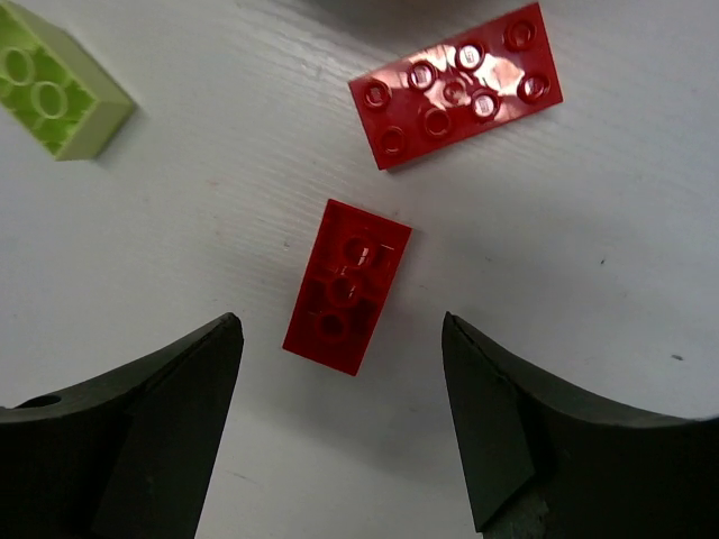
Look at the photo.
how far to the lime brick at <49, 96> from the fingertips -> Looks like 138 millimeters.
